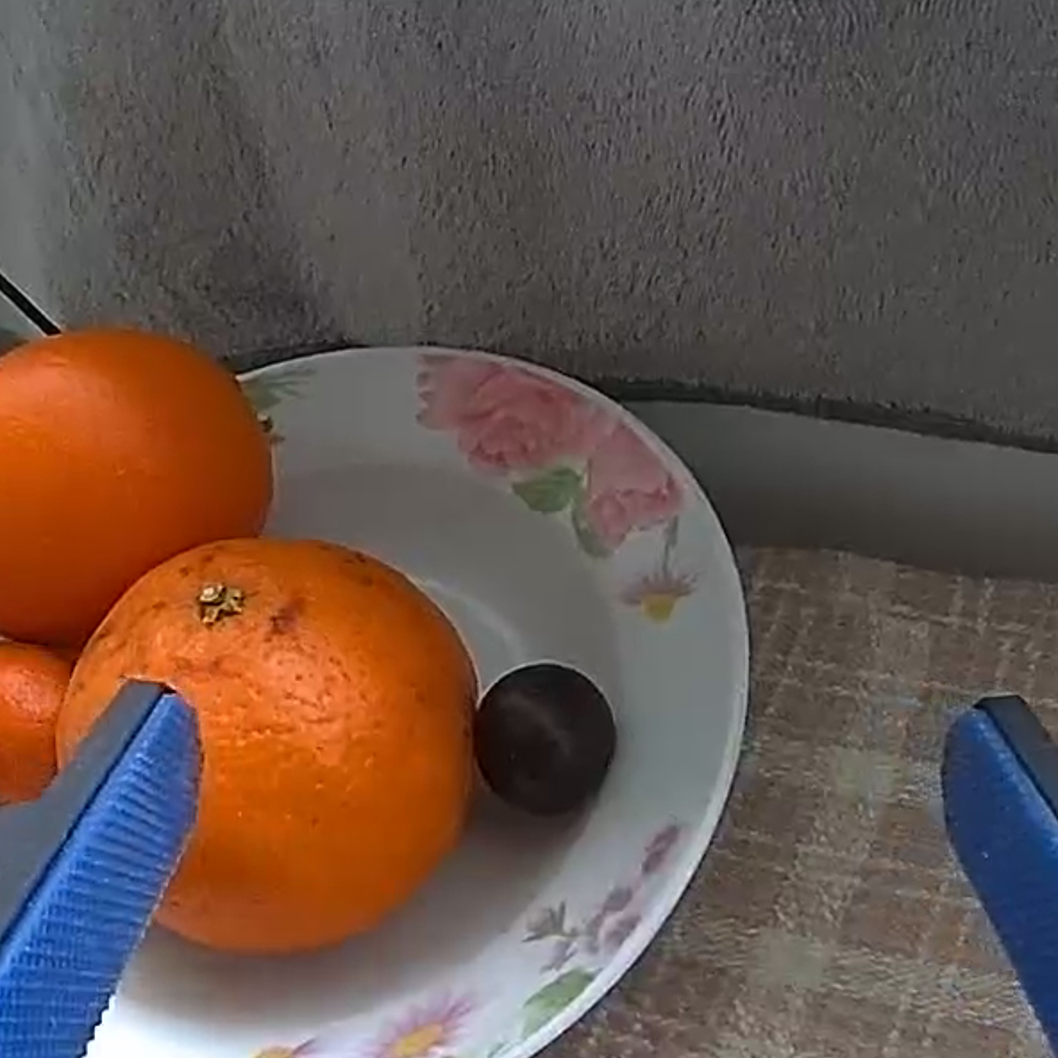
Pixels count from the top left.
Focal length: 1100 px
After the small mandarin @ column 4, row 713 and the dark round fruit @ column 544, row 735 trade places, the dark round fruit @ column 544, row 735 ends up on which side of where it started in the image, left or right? left
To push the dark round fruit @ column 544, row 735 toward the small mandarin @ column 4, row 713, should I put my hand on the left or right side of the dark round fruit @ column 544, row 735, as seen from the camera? right
